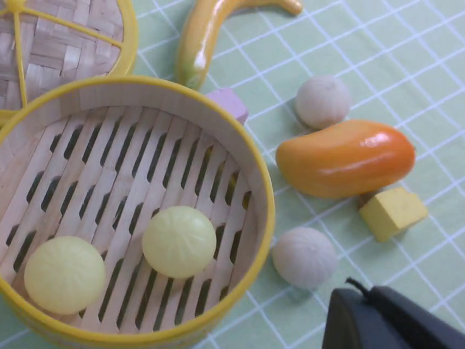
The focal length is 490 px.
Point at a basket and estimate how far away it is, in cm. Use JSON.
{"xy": [122, 147], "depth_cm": 42.3}
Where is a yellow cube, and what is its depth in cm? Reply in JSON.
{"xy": [393, 210], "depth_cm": 41.9}
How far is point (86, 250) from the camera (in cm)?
34.6
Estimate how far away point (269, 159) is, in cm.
46.4
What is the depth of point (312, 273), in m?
0.39
